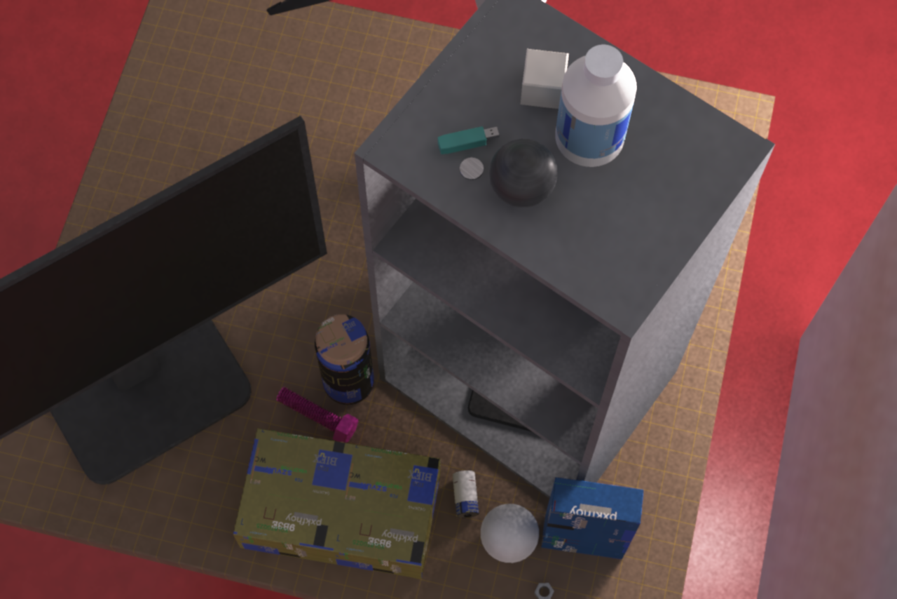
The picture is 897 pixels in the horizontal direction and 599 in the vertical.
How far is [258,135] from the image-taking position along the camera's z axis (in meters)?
1.95

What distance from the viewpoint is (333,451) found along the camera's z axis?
5.623 ft

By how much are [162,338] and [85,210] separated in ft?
0.92

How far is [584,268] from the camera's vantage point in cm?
124.2

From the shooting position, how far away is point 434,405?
5.897ft

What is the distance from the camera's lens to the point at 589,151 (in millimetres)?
1251

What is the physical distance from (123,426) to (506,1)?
29.53 inches

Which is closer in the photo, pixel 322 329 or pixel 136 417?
pixel 322 329

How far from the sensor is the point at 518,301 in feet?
4.71

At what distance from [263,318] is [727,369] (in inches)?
43.09

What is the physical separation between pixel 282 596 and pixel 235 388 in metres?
0.81

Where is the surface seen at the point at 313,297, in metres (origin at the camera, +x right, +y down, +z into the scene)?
(-0.167, -0.002, 1.860)

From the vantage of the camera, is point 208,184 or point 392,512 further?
point 392,512

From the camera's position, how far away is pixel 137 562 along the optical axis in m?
2.53

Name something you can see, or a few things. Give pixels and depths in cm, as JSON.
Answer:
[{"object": "monitor", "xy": [152, 303], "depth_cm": 162.5}, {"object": "plug", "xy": [466, 139], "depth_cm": 127.4}]

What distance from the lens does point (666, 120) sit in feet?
4.25

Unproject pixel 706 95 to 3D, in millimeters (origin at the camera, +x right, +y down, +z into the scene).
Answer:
(339, -268, 1971)
